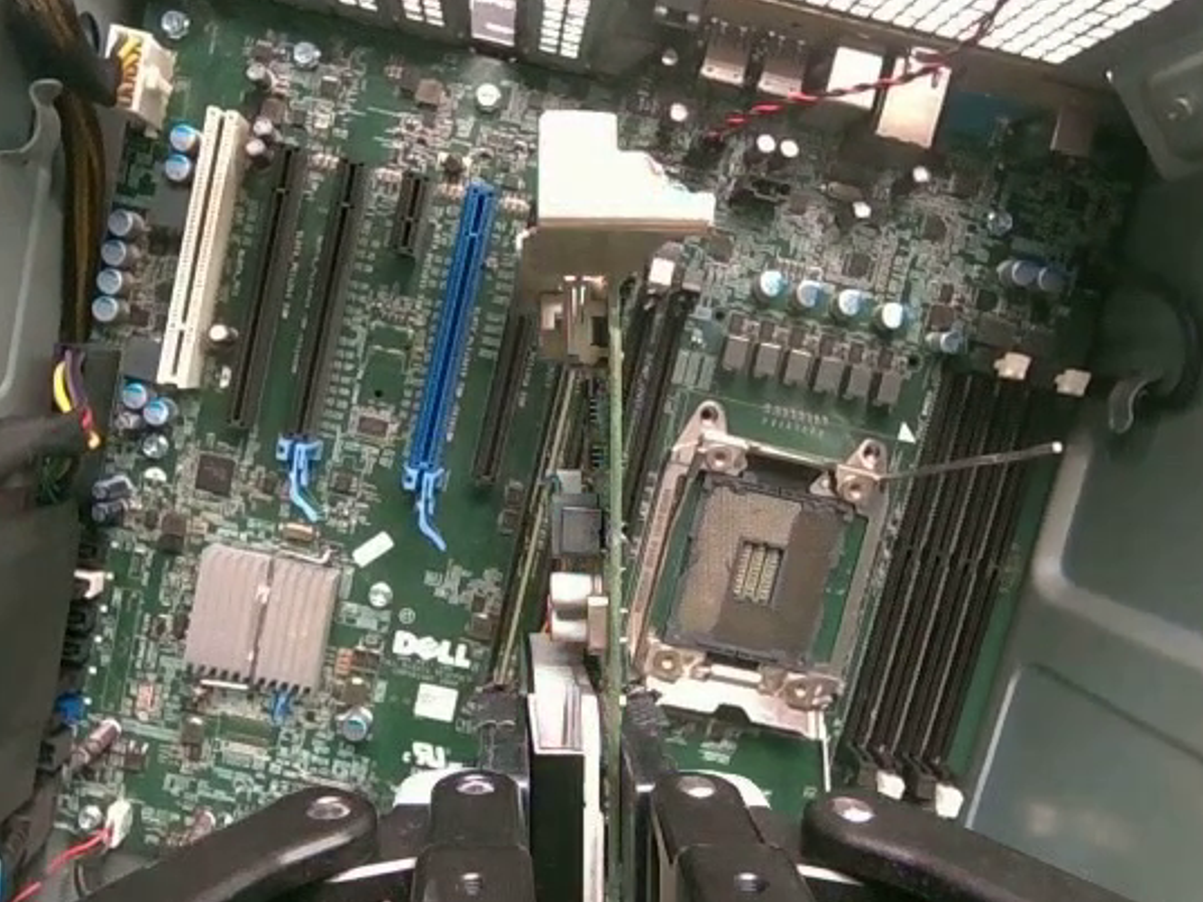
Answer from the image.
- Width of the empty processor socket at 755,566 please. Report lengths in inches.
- 1.9 in
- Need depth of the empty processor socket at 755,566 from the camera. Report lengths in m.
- 0.295 m
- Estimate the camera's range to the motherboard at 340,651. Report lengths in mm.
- 297 mm
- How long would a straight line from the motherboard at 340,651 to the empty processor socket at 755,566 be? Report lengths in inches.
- 5.6 in
